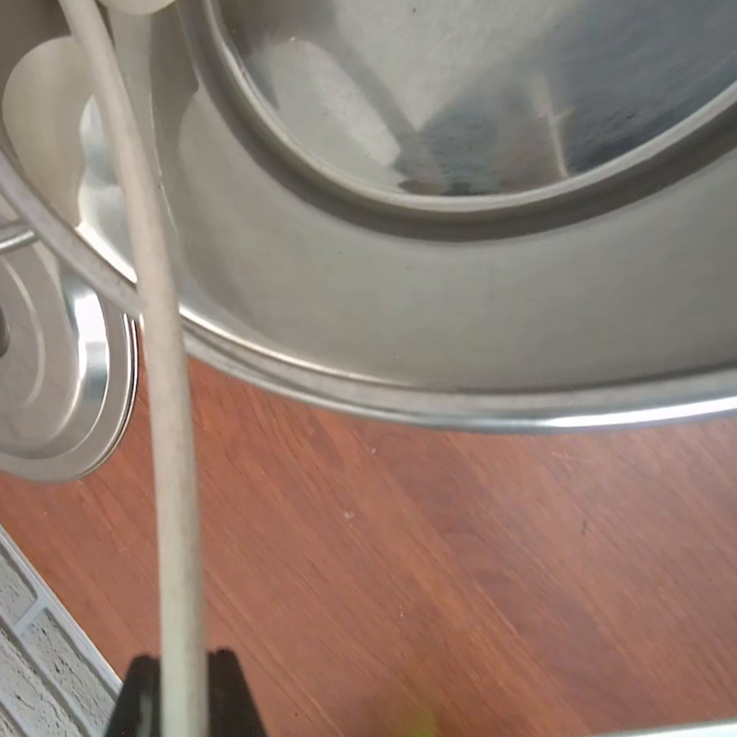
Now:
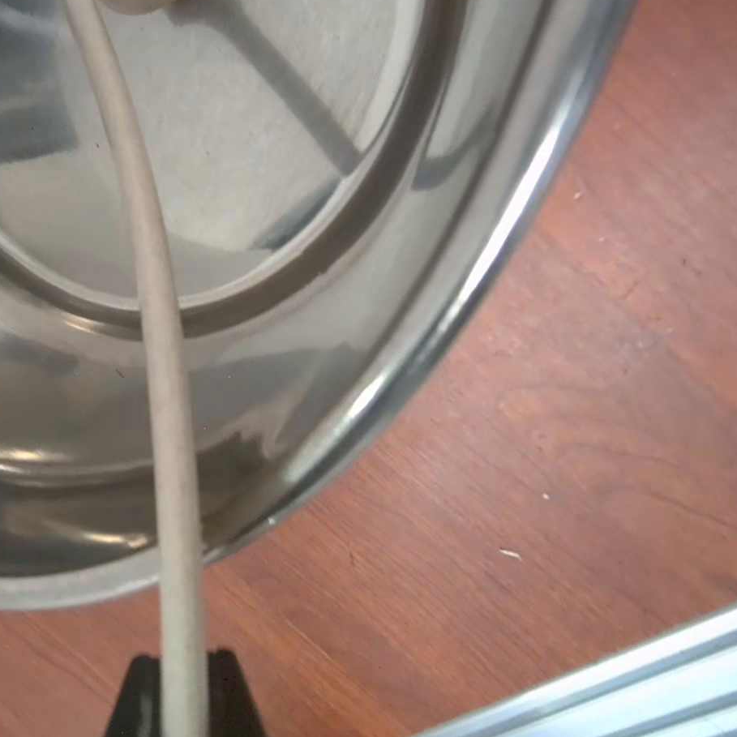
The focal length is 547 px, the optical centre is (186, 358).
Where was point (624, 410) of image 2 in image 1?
out of view
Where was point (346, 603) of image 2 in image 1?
[558, 576]
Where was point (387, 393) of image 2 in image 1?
moved
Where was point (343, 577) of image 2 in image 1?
[563, 546]
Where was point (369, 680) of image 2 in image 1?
[557, 665]
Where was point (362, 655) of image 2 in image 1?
[558, 636]
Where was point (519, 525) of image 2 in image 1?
out of view
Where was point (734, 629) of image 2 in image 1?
out of view
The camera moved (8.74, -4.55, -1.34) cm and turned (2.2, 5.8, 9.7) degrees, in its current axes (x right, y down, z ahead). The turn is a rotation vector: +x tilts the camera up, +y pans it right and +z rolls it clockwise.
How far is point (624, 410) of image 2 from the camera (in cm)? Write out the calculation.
Same point in image 1: out of view, so can't triangulate
Depth by eye ~ 22.3 cm
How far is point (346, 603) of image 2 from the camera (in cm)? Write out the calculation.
Same point in image 1: (558, 576)
Lens distortion: small, but non-square pixels can throw off triangulation
Depth by eye ~ 31.0 cm
